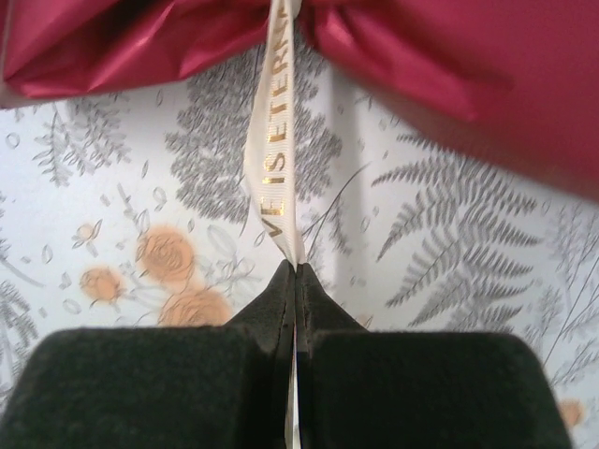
more distant: the spot at pixel (327, 227) or the spot at pixel (275, 419): spot at pixel (327, 227)
depth to the spot at pixel (344, 263) (cm): 21.0
camera-to-spot at pixel (411, 316) distance (cm): 22.0
measured depth of the spot at pixel (481, 138) (cm): 17.1
the spot at pixel (392, 210) z distance from camera (cm): 20.7
camera range to the spot at pixel (513, 194) (cm): 21.3
